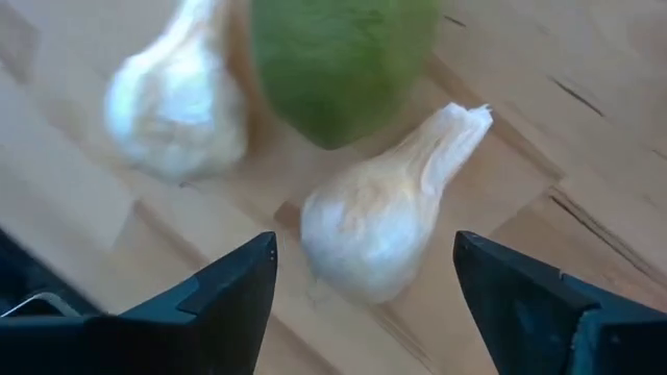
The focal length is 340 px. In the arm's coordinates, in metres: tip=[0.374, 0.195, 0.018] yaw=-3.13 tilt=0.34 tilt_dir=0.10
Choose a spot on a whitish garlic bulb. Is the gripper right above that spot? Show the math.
Whitish garlic bulb: pixel (372, 231)
Where the gripper would land: (372, 245)
Error right in the image ≈ 0.002 m
Error up in the image ≈ 0.011 m
Image right, in the arm's axes = (cos(yaw), sin(yaw)) = (cos(-3.13), sin(-3.13)) = (-1.000, -0.012)
Image up, in the arm's axes = (-sin(yaw), cos(yaw)) = (0.012, -1.000)
Move = error right × image right + error up × image up = 0.002 × (-1.000, -0.012) + 0.011 × (0.012, -1.000) = (-0.002, -0.011) m
Target = tip + move = (0.374, 0.195) + (-0.002, -0.011) = (0.372, 0.184) m
Length of the move = √((-0.002)² + (-0.011)²) = 0.011 m
Lined up (within 0.02 m)? 0.011 < 0.02, so yes
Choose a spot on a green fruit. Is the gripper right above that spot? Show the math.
Green fruit: pixel (336, 60)
Where the gripper would land: (372, 245)
Error right in the image ≈ -0.006 m
Error up in the image ≈ 0.056 m
Image right, in the arm's axes = (cos(yaw), sin(yaw)) = (cos(-3.13), sin(-3.13)) = (-1.000, -0.012)
Image up, in the arm's axes = (-sin(yaw), cos(yaw)) = (0.012, -1.000)
Move = error right × image right + error up × image up = -0.006 × (-1.000, -0.012) + 0.056 × (0.012, -1.000) = (0.007, -0.056) m
Target = tip + move = (0.374, 0.195) + (0.007, -0.056) = (0.381, 0.139) m
Length of the move = √(0.007² + (-0.056)²) = 0.056 m
Lined up (within 0.02 m)? 0.056 ≥ 0.02, so no
